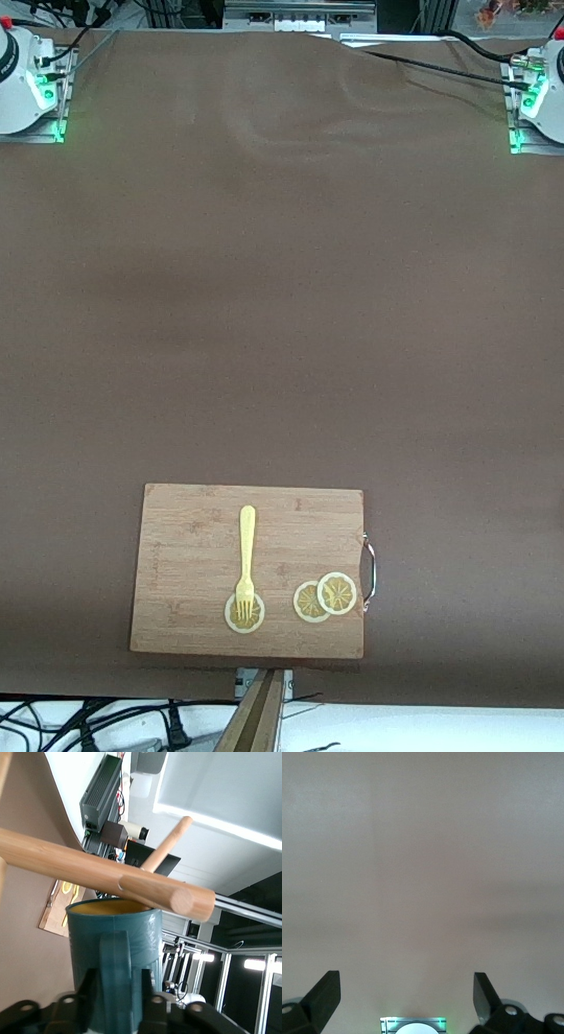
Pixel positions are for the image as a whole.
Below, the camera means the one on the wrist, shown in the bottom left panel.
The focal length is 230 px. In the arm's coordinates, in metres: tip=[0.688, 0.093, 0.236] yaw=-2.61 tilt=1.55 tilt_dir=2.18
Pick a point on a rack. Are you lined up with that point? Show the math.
Rack: at (74, 867)
Going straight down, the gripper lands at: (76, 969)
Error right in the picture ~ 0.070 m
Error up in the picture ~ 0.009 m
Picture right, in the arm's axes = (cos(yaw), sin(yaw)) = (cos(-2.61), sin(-2.61)) = (-0.862, -0.507)
Picture up, in the arm's axes = (-sin(yaw), cos(yaw)) = (0.507, -0.862)
Move = error right * picture right + error up * picture up = 0.070 * (-0.862, -0.507) + 0.009 * (0.507, -0.862) = (-0.056, -0.043) m
New position = tip + move = (0.688, 0.093) + (-0.056, -0.043) = (0.632, 0.050) m
Distance to move = sqrt((-0.056)**2 + (-0.043)**2) = 0.071 m
Lined up (within 0.02 m)? 0.071 >= 0.02, so no
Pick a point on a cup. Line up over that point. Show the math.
Cup: at (114, 929)
Going straight down, the gripper lands at: (76, 969)
Error right in the picture ~ 0.038 m
Error up in the picture ~ 0.018 m
Picture right, in the arm's axes = (cos(yaw), sin(yaw)) = (cos(-2.61), sin(-2.61)) = (-0.862, -0.507)
Picture up, in the arm's axes = (-sin(yaw), cos(yaw)) = (0.507, -0.862)
Move = error right * picture right + error up * picture up = 0.038 * (-0.862, -0.507) + 0.018 * (0.507, -0.862) = (-0.024, -0.035) m
New position = tip + move = (0.688, 0.093) + (-0.024, -0.035) = (0.664, 0.058) m
Distance to move = sqrt((-0.024)**2 + (-0.035)**2) = 0.042 m
Lined up already (within 0.02 m)? 0.042 >= 0.02, so no
